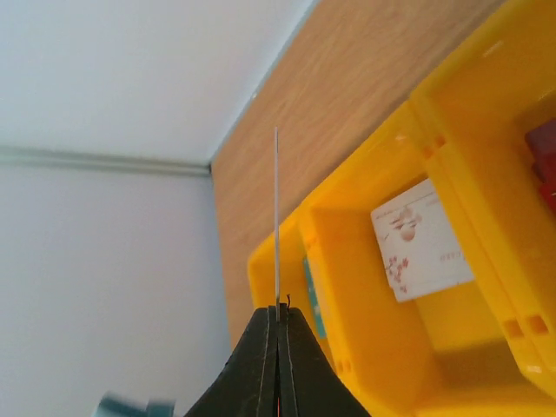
pixel (23, 73) camera depth: 468 mm
pixel (142, 172) z-depth: 731 mm
nearer of pixel (534, 216) and pixel (290, 377): pixel (290, 377)
